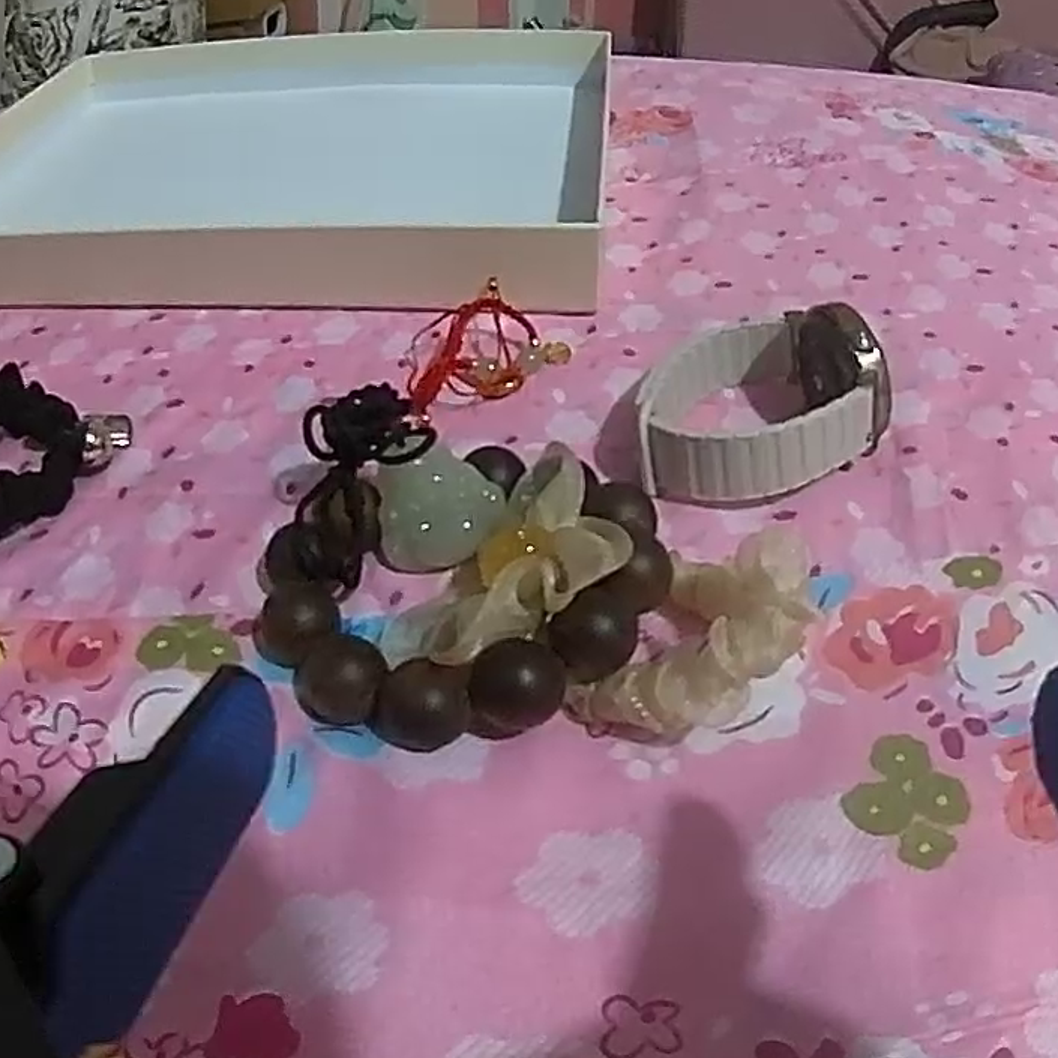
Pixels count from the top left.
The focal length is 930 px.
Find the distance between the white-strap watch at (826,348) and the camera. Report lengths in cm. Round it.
approx. 27 centimeters
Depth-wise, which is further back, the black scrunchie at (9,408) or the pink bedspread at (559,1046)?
the black scrunchie
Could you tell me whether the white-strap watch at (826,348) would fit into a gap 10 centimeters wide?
yes
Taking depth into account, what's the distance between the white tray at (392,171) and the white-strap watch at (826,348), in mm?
approx. 238 millimeters
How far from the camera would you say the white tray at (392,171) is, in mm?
approx. 406 millimeters
